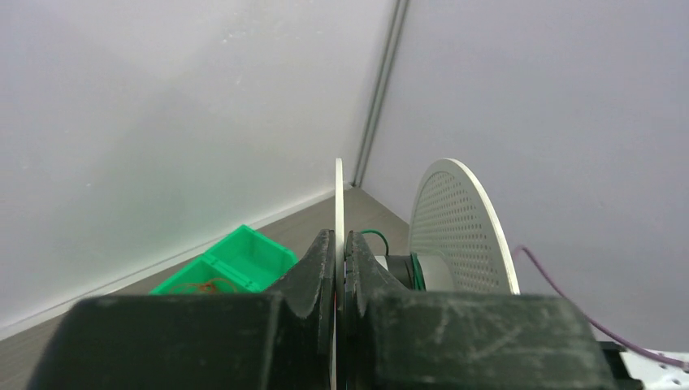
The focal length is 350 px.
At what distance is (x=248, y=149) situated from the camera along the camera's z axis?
0.790 meters

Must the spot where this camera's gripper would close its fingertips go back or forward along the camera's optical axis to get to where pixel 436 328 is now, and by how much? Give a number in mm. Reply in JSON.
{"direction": "back", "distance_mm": 117}

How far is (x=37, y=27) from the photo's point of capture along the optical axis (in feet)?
1.458

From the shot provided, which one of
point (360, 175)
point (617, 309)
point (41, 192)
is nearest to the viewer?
point (41, 192)

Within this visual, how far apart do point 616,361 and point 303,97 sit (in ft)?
2.389

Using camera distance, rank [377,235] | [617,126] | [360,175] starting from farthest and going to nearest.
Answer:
[360,175]
[377,235]
[617,126]

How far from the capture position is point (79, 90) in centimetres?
51.0

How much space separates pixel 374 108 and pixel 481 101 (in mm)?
312

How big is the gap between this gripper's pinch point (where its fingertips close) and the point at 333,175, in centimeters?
93.4

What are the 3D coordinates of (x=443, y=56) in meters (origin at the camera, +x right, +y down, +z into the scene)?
(0.235, -0.335, 0.832)

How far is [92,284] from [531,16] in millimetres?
1020

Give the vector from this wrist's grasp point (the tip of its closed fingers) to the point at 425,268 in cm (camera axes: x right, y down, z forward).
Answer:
(4.7, 2.1, 4.3)

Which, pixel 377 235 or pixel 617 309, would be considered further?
pixel 377 235

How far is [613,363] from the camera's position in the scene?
431mm

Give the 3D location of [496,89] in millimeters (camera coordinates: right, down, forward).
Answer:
(334, -236, 768)

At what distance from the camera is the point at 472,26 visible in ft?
2.501

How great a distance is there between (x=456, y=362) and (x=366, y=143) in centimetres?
106.0

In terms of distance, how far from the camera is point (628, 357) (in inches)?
16.91

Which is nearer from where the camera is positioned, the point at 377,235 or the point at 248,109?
the point at 248,109

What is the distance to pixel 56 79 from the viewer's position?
48.4cm

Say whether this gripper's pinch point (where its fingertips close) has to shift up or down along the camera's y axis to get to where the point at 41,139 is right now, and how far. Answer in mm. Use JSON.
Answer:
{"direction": "up", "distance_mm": 103}

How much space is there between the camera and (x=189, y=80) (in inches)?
24.14

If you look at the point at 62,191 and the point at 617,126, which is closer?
the point at 62,191

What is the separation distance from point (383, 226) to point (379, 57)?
461 mm

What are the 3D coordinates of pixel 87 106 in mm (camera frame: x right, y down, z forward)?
(-390, -138, 527)

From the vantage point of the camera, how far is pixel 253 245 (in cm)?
80.1

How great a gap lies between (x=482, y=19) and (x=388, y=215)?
55.8 cm
